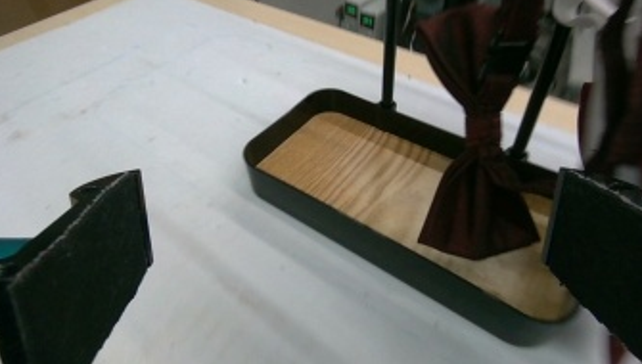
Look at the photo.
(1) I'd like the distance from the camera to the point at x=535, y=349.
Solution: 205 millimetres
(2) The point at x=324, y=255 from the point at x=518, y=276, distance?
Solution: 103 millimetres
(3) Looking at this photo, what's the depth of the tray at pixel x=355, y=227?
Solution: 227 millimetres
